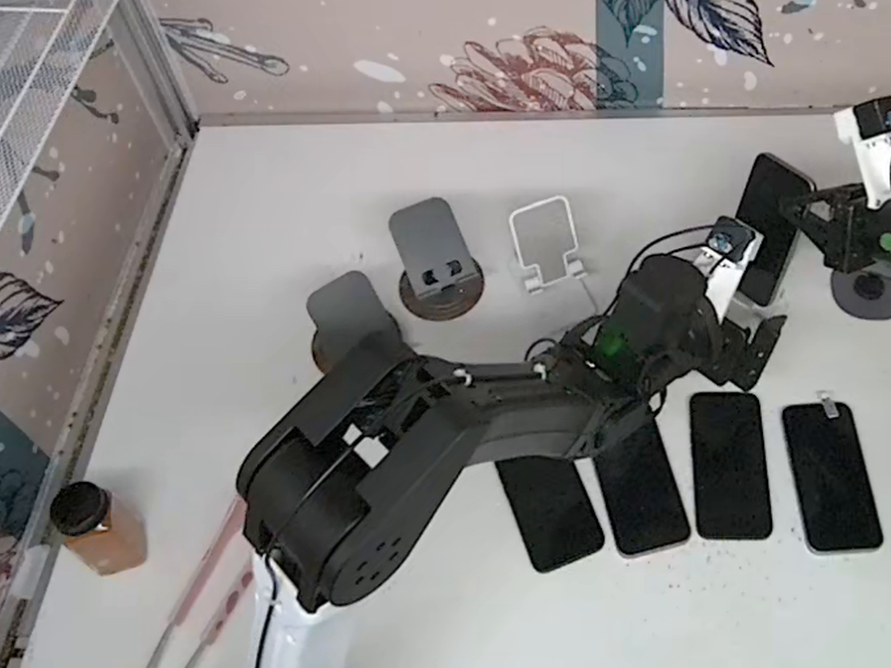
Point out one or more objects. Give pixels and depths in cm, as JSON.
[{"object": "purple edged phone on stand", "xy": [644, 508], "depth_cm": 90.2}, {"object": "black phone", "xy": [825, 453], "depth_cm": 97.6}, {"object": "grey round phone stand", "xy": [874, 301], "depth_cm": 105.8}, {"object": "white wire phone stand", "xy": [544, 235], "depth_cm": 99.7}]
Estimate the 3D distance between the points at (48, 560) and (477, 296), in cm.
47.2
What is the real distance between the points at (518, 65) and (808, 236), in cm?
49.0
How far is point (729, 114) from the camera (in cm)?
126.9
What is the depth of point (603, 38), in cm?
121.0
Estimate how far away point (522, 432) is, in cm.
62.8
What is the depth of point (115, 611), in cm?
85.0
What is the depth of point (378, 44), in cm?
119.5
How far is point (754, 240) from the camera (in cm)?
83.4
